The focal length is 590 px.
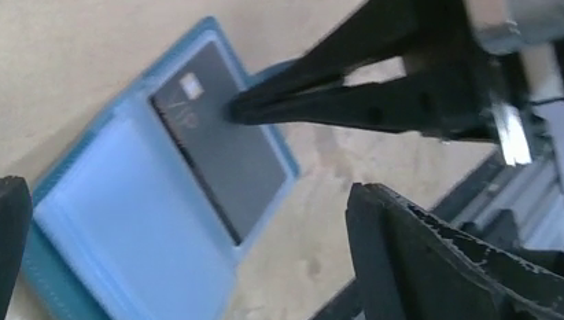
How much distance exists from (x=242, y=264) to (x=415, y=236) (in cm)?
20.6

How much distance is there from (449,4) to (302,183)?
177mm

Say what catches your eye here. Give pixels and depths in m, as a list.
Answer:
- black card (220, 151): 0.279 m
- card holder (155, 238): 0.246 m

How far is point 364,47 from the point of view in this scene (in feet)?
0.73

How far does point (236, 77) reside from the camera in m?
0.29

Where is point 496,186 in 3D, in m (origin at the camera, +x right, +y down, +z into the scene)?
(0.203, 0.023, 0.599)

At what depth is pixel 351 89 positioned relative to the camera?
0.23 metres

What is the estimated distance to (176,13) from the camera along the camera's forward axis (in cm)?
27.9

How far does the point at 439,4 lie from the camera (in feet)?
0.62

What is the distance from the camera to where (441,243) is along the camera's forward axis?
0.10 metres

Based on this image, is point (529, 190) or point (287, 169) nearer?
point (287, 169)

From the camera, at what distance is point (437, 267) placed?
96 millimetres

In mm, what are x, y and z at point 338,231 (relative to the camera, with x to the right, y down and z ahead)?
(33, 43, 376)

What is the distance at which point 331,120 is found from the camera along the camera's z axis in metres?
0.24

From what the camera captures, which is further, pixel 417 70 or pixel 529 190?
pixel 529 190

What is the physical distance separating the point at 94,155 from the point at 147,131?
31 mm

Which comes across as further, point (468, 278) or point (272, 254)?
point (272, 254)

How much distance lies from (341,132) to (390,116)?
0.17m
